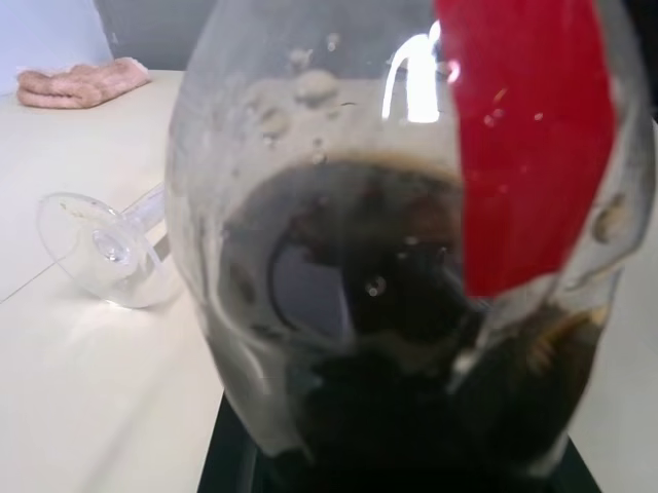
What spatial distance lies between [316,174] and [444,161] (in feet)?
0.199

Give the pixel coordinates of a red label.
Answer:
(524, 135)

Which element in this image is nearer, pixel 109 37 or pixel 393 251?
pixel 393 251

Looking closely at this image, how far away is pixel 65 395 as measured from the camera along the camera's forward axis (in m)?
0.172

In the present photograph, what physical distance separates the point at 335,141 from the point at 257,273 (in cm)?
9.9

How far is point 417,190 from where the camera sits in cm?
18.9

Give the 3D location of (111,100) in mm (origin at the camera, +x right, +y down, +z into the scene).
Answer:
(-297, -206, 543)

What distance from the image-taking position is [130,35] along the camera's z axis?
0.720m

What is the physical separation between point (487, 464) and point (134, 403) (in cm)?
14.8

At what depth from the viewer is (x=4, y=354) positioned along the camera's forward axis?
0.193m

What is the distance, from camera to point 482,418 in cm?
8.2

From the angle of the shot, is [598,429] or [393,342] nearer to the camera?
[393,342]

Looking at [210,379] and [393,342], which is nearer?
[393,342]

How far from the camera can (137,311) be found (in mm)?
212

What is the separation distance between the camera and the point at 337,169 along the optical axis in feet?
0.665

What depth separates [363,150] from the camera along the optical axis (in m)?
0.205

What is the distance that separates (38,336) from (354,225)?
17.4 centimetres

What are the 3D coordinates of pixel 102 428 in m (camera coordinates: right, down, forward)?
(-0.091, 0.071, 0.159)
